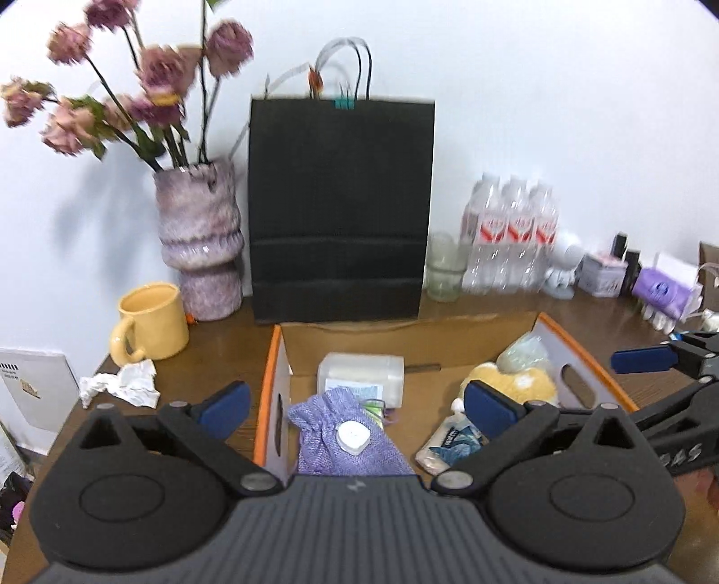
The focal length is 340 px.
### Okay, how far behind the spot at (617, 415) does the spot at (454, 21) sit?
1. 198.2 centimeters
2. 62.4 centimeters
3. 35.0 centimeters
4. 111.2 centimeters
3.

### Need depth of the spot at (593, 155) from the camera.
1. 55.8 centimeters
2. 94.7 centimeters
1.

### Does the camera see the spot at (308, 347) from a shorter distance than the spot at (502, 88)?
1. No
2. Yes
2.

